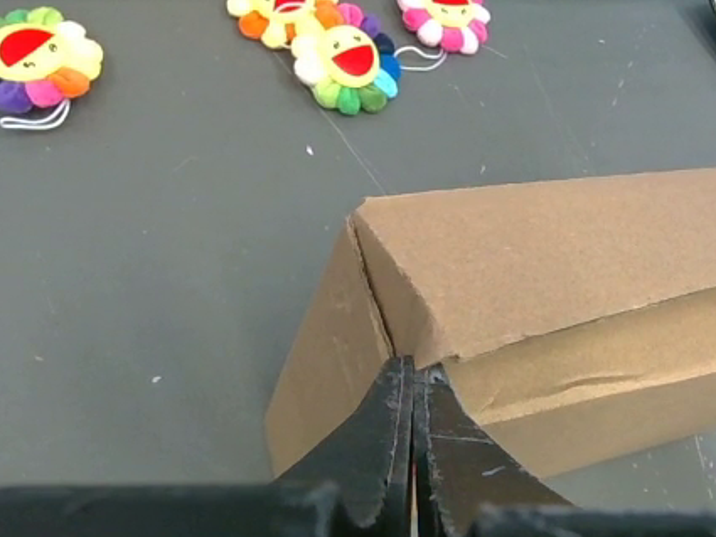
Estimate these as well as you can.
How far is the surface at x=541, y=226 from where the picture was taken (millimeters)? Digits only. 167
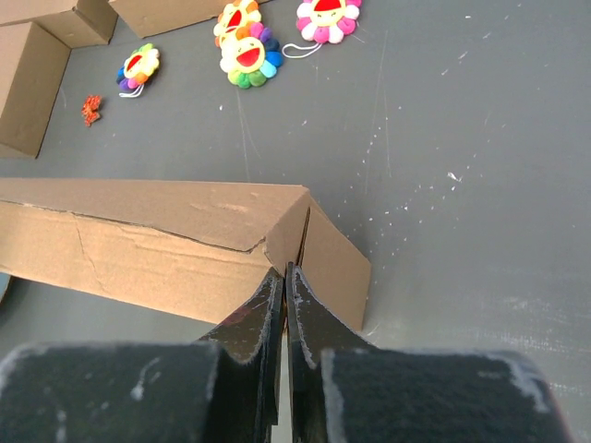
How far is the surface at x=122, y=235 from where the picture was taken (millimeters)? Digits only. 201
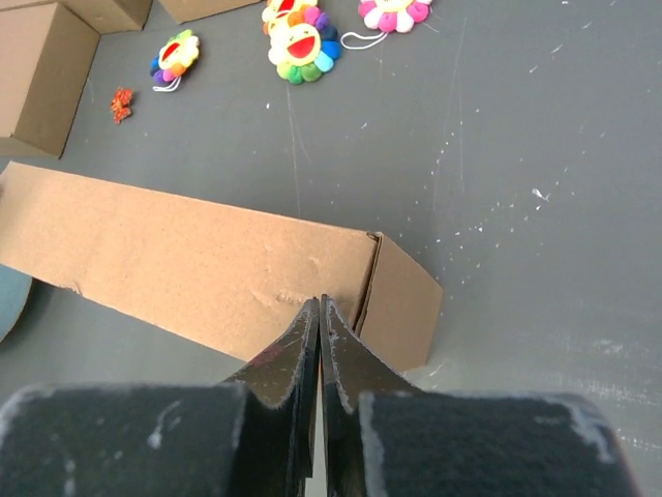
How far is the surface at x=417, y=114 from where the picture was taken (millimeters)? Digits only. 355
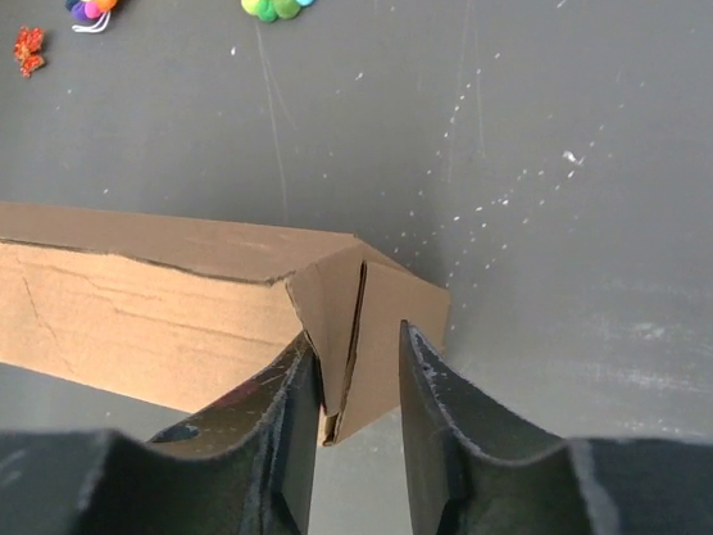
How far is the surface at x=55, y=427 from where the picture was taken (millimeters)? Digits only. 425
